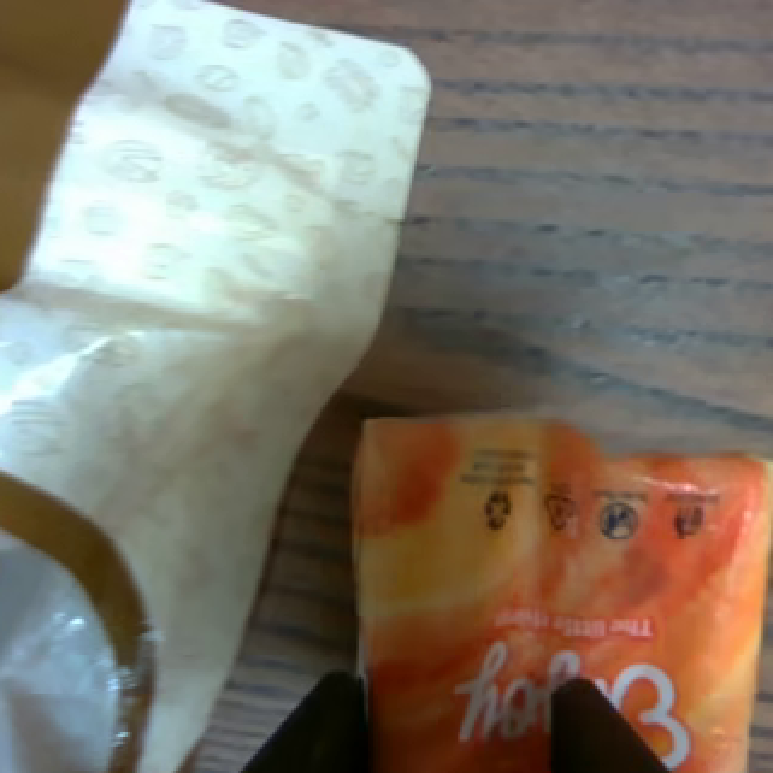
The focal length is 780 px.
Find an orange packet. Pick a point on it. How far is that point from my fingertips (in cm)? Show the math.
Where the fingertips would meet: pixel (466, 716), depth ≈ 9.5 cm
Orange packet: pixel (562, 562), depth ≈ 8.9 cm
Ahead = object depth − fingertip depth = 8.9 − 9.5 = -0.6 cm
Right of the fingertips ≈ 1.1 cm
Down from the fingertips ≈ -2.0 cm
Distance = √(ahead² + right² + down²) = √((-0.6)² + 1.1² + (-2.0)²) = 2.4 cm
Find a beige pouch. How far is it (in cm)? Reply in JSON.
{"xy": [54, 196], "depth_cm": 9.9}
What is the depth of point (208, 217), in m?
0.101
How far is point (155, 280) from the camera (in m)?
0.098
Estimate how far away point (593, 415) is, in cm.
11.7
